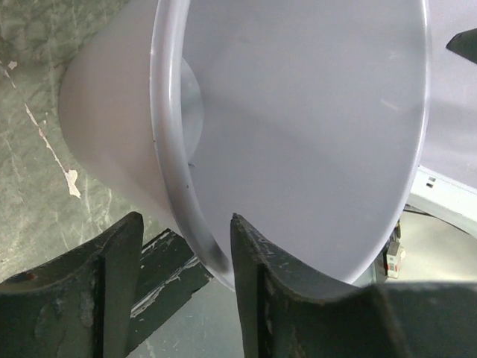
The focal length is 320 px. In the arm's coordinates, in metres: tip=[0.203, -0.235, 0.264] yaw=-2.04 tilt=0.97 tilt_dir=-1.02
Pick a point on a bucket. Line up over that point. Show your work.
Bucket: at (242, 104)
Going straight down, the gripper lands at: (185, 218)
Gap right in the image ≈ 0.147 m
Gap up in the image ≈ 0.076 m
Image right, in the arm's axes = (cos(yaw), sin(yaw)) = (cos(-2.04), sin(-2.04)) = (-0.452, -0.892)
Image up, in the arm's axes = (-sin(yaw), cos(yaw)) = (0.892, -0.452)
Move = gap right × image right + gap up × image up = 0.147 × (-0.452, -0.892) + 0.076 × (0.892, -0.452) = (0.001, -0.165) m
Target = tip + move = (0.203, -0.235) + (0.001, -0.165) = (0.204, -0.400) m
Length of the move = √(0.001² + (-0.165)²) = 0.165 m
Already lined up (within 0.02 m)? 0.165 ≥ 0.02, so no
